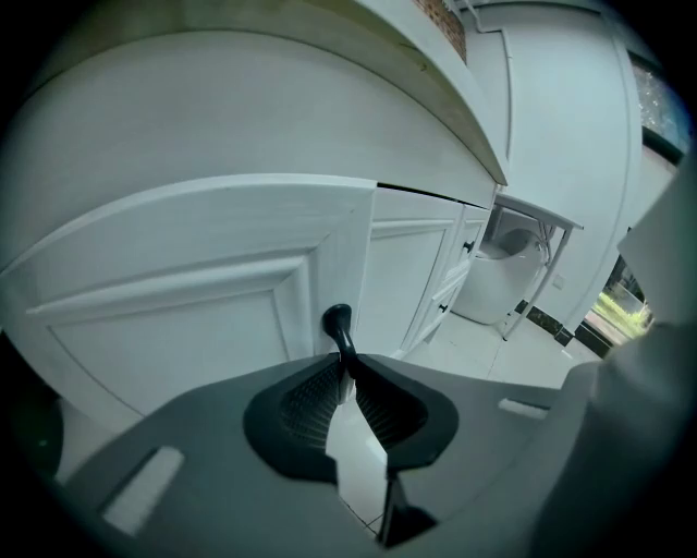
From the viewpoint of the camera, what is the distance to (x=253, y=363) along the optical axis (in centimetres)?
14.0

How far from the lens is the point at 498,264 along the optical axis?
68.5cm

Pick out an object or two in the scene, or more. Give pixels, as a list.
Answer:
- black handle (338,324)
- white cabinet door (196,317)

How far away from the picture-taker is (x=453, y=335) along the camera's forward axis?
0.817m

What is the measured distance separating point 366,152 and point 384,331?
0.278m

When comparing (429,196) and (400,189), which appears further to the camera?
(429,196)

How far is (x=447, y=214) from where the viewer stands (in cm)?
23.8

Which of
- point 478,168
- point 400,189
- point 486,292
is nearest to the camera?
point 400,189

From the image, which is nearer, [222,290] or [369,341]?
[222,290]

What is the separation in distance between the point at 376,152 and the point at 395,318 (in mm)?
265

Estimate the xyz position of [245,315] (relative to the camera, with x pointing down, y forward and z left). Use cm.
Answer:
(3.0, 11.5, 8.2)

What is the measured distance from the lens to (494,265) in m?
0.696

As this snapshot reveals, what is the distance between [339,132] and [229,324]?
161 mm

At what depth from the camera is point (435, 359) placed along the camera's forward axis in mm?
692

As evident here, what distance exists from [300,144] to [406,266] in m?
0.197

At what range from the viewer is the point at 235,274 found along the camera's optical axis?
0.096m

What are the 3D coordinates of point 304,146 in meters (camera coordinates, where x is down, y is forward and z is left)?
(-0.081, 0.083, 0.028)

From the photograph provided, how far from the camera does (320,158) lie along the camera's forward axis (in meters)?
0.093
